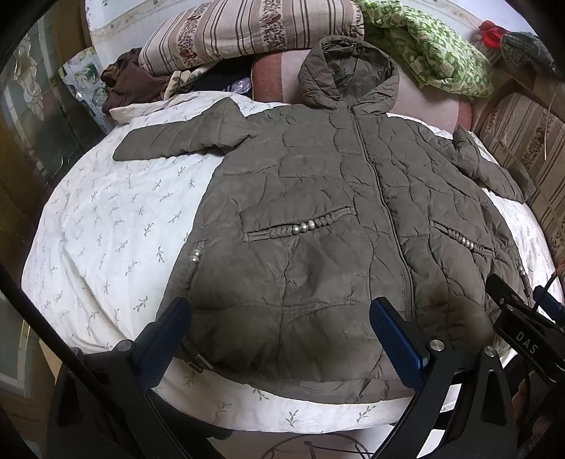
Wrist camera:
| the olive-brown quilted hooded jacket at 335,212 depth | 254mm |
| viewer distance to the surface at 307,231 | 246mm |
| the surface at 395,348 compared to the surface at 100,281, nearer | The surface at 395,348 |
| closer one (the surface at 253,212, the surface at 109,158) | The surface at 253,212 |
| range to the surface at 141,305 | 218mm |
| the surface at 363,269 z distance from camera | 202mm |
